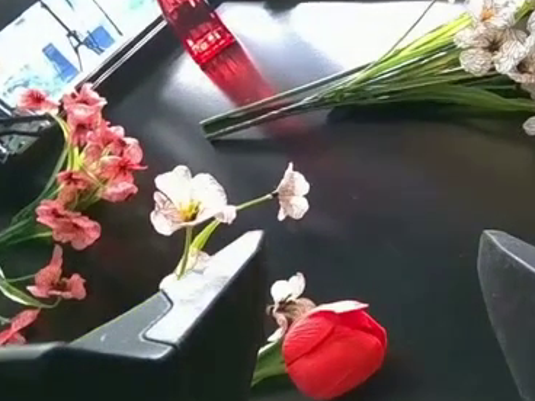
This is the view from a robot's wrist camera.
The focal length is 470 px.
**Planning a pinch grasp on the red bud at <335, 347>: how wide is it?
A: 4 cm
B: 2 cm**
A: 4 cm

